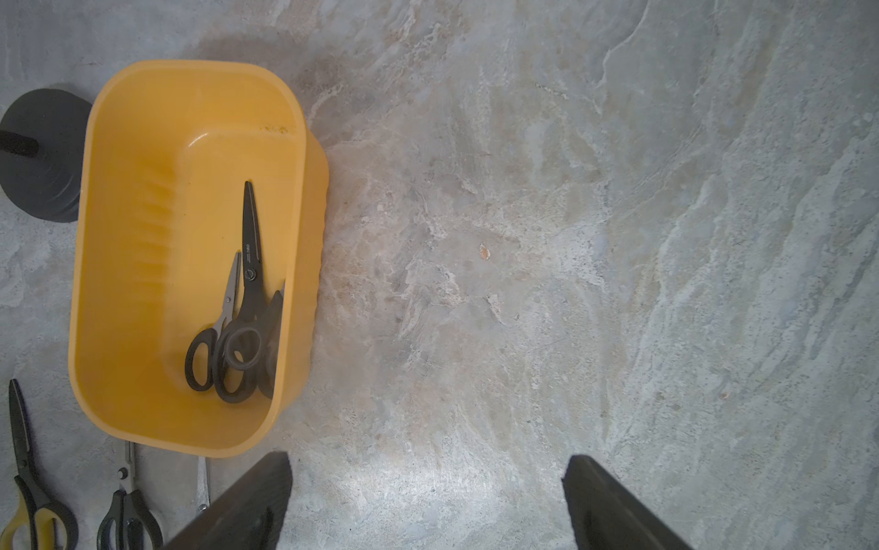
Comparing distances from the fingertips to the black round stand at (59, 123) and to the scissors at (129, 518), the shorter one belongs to the scissors.
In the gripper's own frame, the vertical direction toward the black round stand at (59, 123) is up.
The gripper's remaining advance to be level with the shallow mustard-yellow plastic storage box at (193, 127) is 0.24 metres.
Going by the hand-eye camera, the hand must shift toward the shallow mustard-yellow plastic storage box up.
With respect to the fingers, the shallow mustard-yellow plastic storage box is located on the left.
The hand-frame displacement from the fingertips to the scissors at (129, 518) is 0.28 metres to the left, 0.22 metres down and 0.10 metres forward.
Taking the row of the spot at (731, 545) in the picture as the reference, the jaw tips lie above it.
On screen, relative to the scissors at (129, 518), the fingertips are higher.
